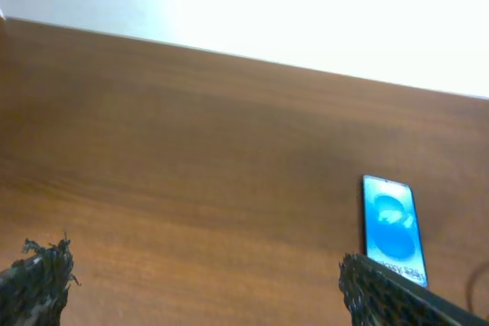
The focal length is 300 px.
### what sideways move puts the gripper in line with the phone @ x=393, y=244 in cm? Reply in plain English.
The side-to-side move that centers the gripper on the phone @ x=393, y=244 is 25.0 cm right.

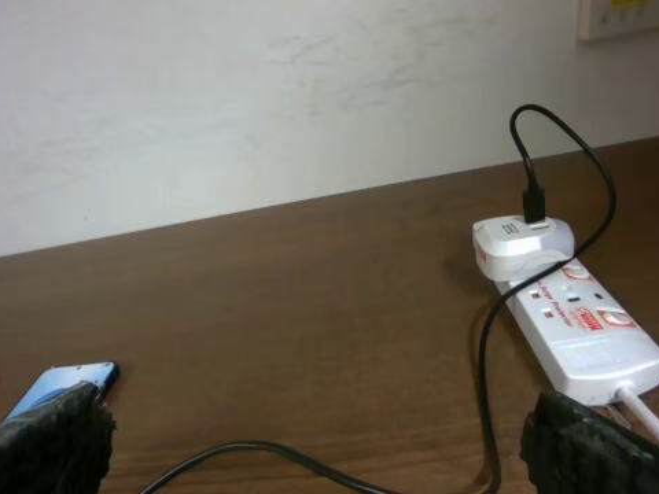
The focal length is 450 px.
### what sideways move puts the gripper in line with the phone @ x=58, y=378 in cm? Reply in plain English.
The side-to-side move that centers the gripper on the phone @ x=58, y=378 is 22.6 cm left.

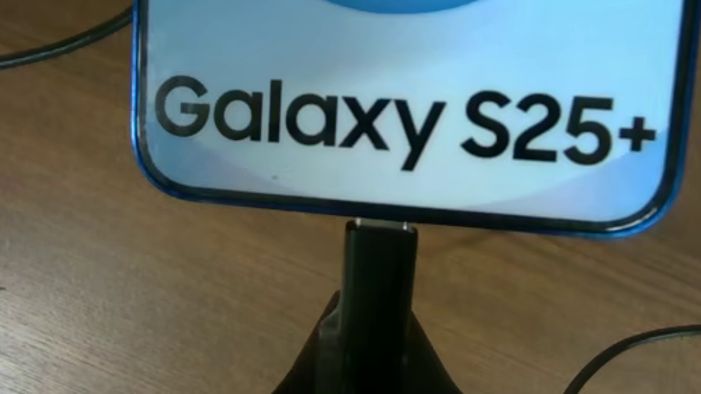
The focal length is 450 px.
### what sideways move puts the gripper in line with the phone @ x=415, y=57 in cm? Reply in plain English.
The side-to-side move that centers the gripper on the phone @ x=415, y=57 is 0.5 cm right.

